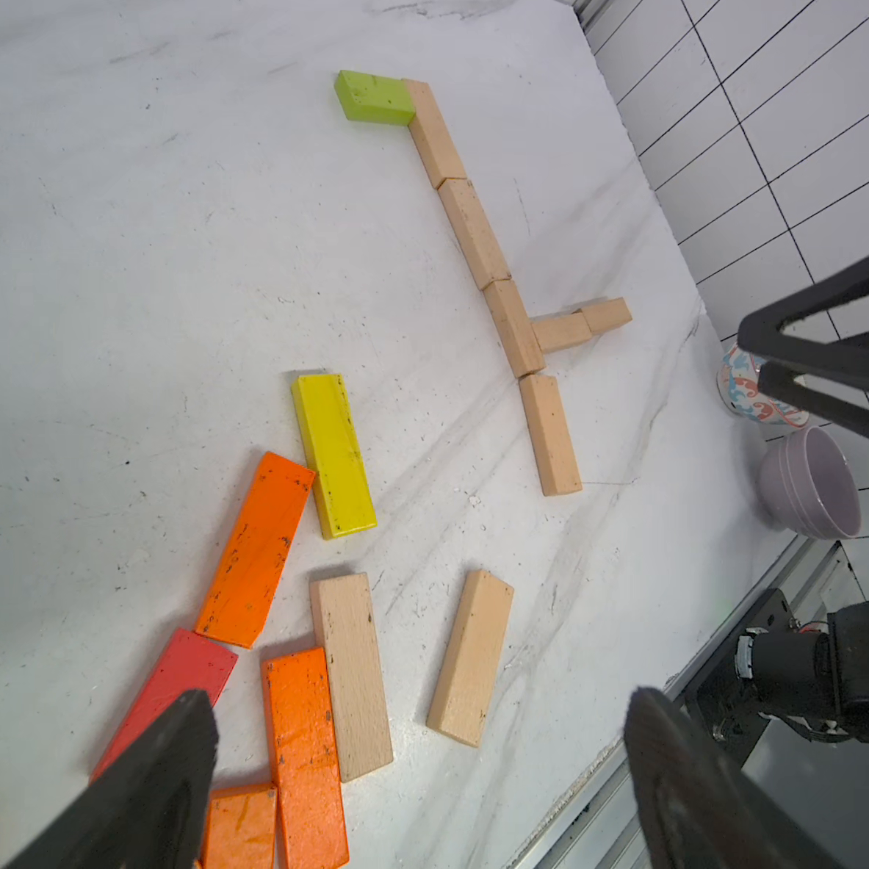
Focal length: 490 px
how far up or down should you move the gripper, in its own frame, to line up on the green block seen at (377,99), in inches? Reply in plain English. The up/down move of the end effector in its own frame that lines it up with the green block seen at (377,99) is 5.1in up.
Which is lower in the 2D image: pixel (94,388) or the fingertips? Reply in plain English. The fingertips are lower in the 2D image.
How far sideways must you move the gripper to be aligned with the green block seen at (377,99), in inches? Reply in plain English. Seen from the wrist camera, the green block seen at (377,99) is offset from the fingertips by 0.9in left.
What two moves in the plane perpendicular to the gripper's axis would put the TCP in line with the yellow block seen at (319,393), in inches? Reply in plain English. Aligning the claw with the yellow block seen at (319,393) in the end effector's frame takes 2.0in left and 0.9in down.
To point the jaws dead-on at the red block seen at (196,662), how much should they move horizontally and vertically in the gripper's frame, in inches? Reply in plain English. In the end effector's frame, pointing the fingers straight at the red block seen at (196,662) calls for a shift of 3.7in left and 3.8in down.
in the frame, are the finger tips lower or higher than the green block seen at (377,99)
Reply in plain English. In the frame, the finger tips appear lower than the green block seen at (377,99).
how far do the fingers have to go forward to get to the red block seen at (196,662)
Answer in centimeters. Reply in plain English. In the gripper's forward direction, the gap from the tips to the red block seen at (196,662) measures 8.9cm.
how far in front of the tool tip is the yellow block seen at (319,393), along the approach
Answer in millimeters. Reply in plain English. The remaining forward travel before the fingers are even with the yellow block seen at (319,393) is 204mm.
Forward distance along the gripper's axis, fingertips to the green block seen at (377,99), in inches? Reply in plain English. Along the tool axis, the green block seen at (377,99) sits beyond the tool tip by 15.4in.
